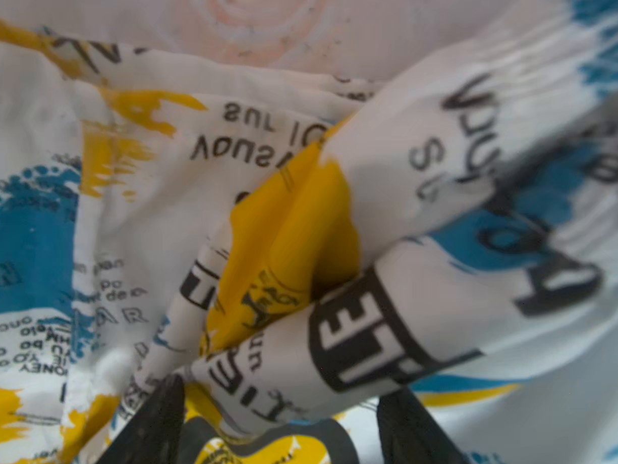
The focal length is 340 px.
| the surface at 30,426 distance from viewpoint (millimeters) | 106 |
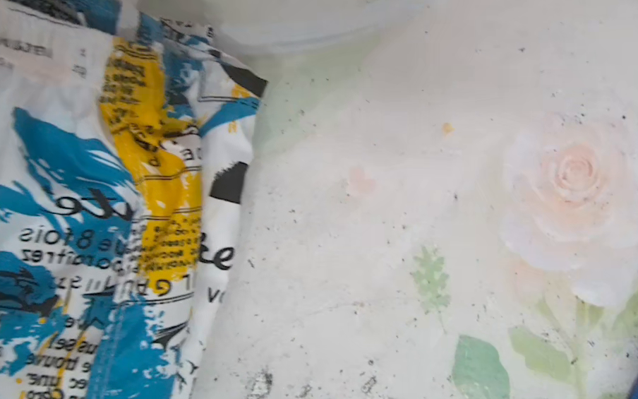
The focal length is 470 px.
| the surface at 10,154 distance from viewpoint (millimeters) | 228 |
